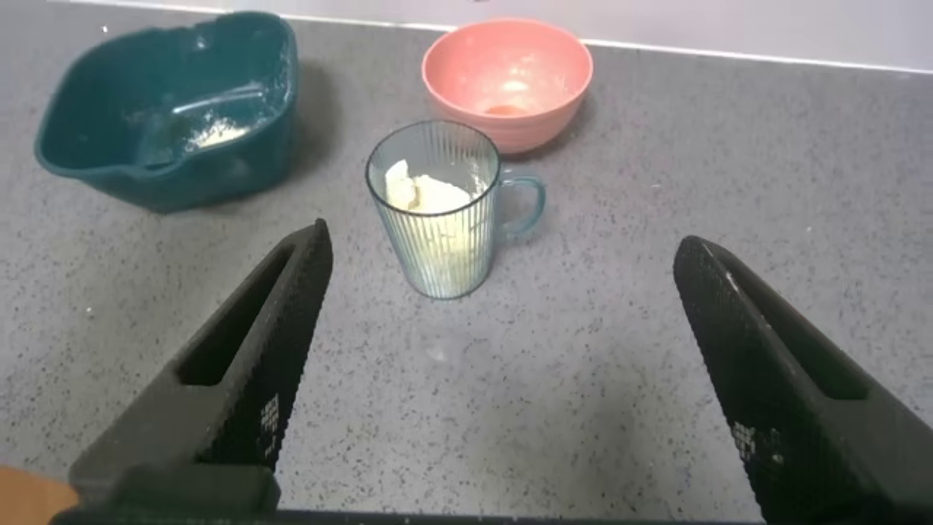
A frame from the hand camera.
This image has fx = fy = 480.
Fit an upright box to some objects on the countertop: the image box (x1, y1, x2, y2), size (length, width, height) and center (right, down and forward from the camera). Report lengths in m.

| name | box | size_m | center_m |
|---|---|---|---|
| clear glass mug | [366, 121, 545, 299] | [0.102, 0.086, 0.104] | [-0.009, -0.031, 0.345] |

